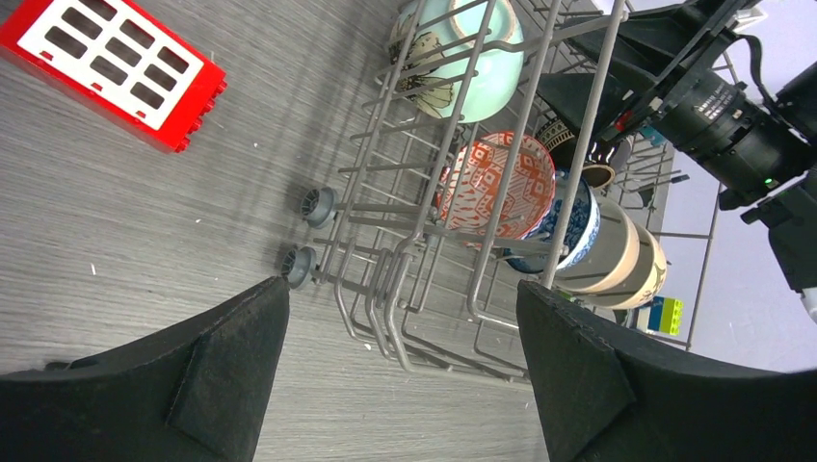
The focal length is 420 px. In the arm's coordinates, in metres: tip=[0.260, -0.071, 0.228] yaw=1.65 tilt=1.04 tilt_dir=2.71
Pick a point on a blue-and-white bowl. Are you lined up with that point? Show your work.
Blue-and-white bowl: pixel (586, 217)
Going straight down, the gripper lands at: (221, 253)
Gap right in the image: about 0.288 m
Gap up in the image: about 0.030 m
Image right, in the arm's axes = (cos(yaw), sin(yaw)) = (cos(1.65), sin(1.65)) = (-0.079, 0.997)
Image up, in the arm's axes = (-sin(yaw), cos(yaw)) = (-0.997, -0.079)
Move = gap right * image right + gap up * image up = 0.288 * (-0.079, 0.997) + 0.030 * (-0.997, -0.079) = (-0.053, 0.285) m
Target = tip + move = (0.260, -0.071) + (-0.053, 0.285) = (0.207, 0.214) m
Distance to move = sqrt((-0.053)^2 + 0.285^2) = 0.290 m
Lined up (within 0.02 m)? 0.290 >= 0.02, so no
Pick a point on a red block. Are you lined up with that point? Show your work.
Red block: pixel (92, 45)
Going straight down, the gripper lands at: (221, 253)
Gap right in the image: about -0.080 m
Gap up in the image: about 0.123 m
Image right, in the arm's axes = (cos(yaw), sin(yaw)) = (cos(1.65), sin(1.65)) = (-0.079, 0.997)
Image up, in the arm's axes = (-sin(yaw), cos(yaw)) = (-0.997, -0.079)
Move = gap right * image right + gap up * image up = -0.080 * (-0.079, 0.997) + 0.123 * (-0.997, -0.079) = (-0.116, -0.089) m
Target = tip + move = (0.260, -0.071) + (-0.116, -0.089) = (0.144, -0.160) m
Distance to move = sqrt((-0.116)^2 + (-0.089)^2) = 0.146 m
Lined up (within 0.02 m)? 0.146 >= 0.02, so no
